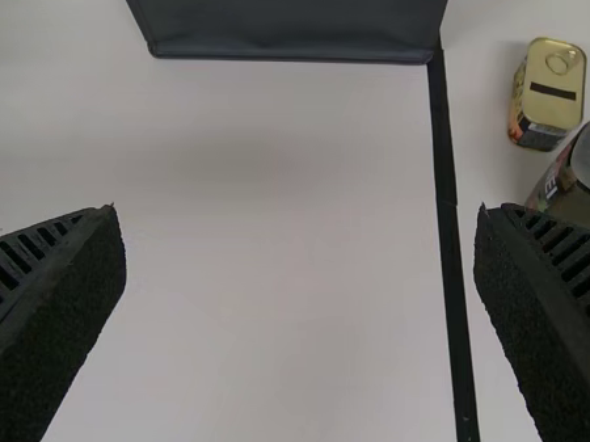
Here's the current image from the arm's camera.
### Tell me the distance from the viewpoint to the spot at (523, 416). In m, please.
0.399 meters

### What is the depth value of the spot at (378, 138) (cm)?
49.0 centimeters

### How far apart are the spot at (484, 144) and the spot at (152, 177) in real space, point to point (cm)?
31.6 centimeters

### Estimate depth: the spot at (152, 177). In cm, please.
49.0 centimeters

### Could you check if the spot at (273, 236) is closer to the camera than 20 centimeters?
No

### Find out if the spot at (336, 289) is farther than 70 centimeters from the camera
No

